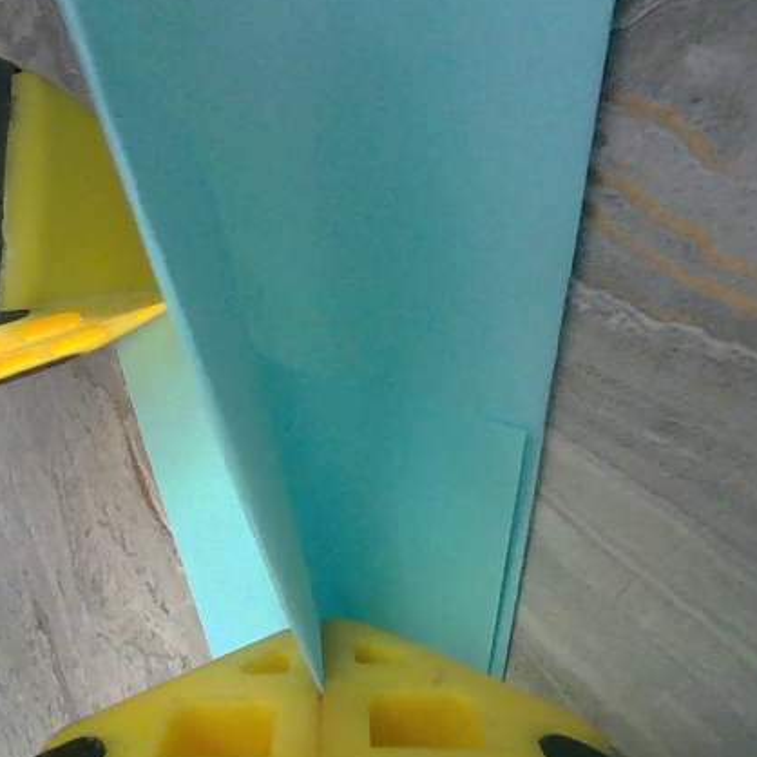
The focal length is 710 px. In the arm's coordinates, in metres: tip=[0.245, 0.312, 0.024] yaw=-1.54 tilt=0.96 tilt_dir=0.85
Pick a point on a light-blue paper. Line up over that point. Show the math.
Light-blue paper: at (350, 140)
Going straight down, the gripper lands at: (362, 651)
Error right in the picture ≈ 0.011 m
Error up in the picture ≈ 0.069 m
Picture right, in the arm's axes = (cos(yaw), sin(yaw)) = (cos(-1.54), sin(-1.54)) = (0.031, -1.000)
Picture up, in the arm's axes = (-sin(yaw), cos(yaw)) = (1.000, 0.031)
Move = error right × picture right + error up × picture up = 0.011 × (0.031, -1.000) + 0.069 × (1.000, 0.031) = (0.069, -0.009) m
Target = tip + move = (0.245, 0.312) + (0.069, -0.009) = (0.314, 0.303) m
Distance to move = √(0.069² + (-0.009)²) = 0.070 m
Lined up before the move (within 0.02 m)? 0.070 ≥ 0.02, so no
